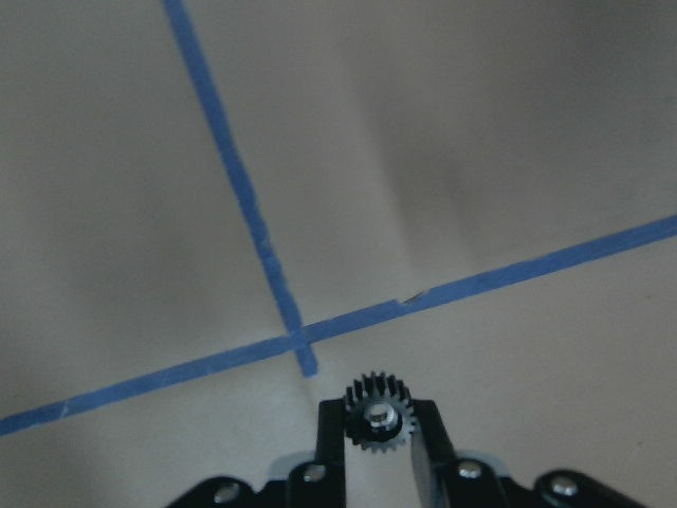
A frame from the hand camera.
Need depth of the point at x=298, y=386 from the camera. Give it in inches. It's 10.2 in away.
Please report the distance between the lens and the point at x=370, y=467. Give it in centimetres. The camera is 26.8 cm from the point at x=370, y=467.
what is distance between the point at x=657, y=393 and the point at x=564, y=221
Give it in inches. Somewhere around 4.1 in.
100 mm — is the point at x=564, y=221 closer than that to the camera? no
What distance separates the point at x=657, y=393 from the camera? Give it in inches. 9.9 in, roughly.
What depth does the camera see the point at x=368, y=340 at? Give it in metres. The point at x=368, y=340 sits about 0.253 m away.
